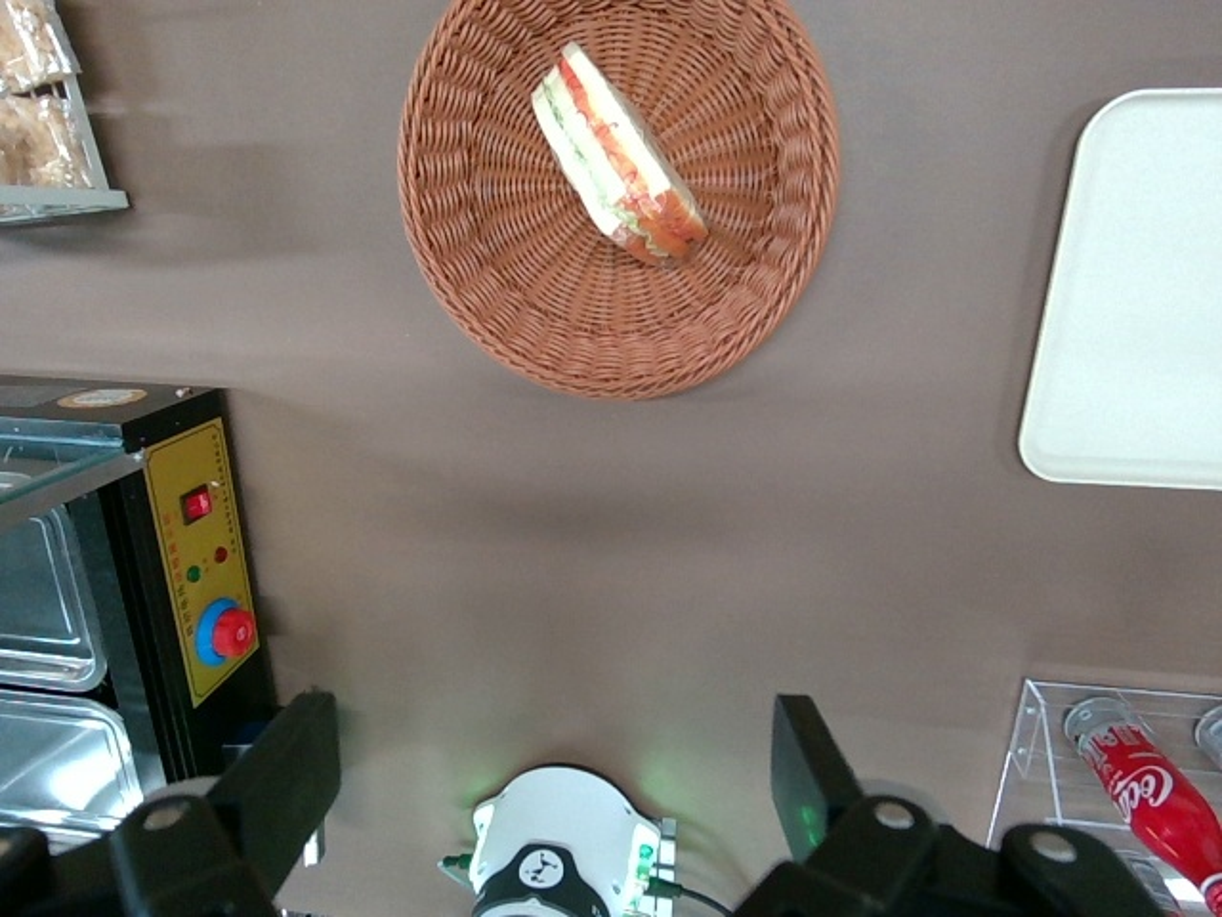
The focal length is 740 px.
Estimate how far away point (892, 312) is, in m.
0.54
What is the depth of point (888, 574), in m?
0.61
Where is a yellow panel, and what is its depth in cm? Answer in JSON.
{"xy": [189, 572], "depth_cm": 60.2}
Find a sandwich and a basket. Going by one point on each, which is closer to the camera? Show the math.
Sandwich: pixel (615, 155), depth ~ 43.3 cm
Basket: pixel (571, 325), depth ~ 56.2 cm
Depths: 43.3 < 56.2
Answer: sandwich
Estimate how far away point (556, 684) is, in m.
0.69
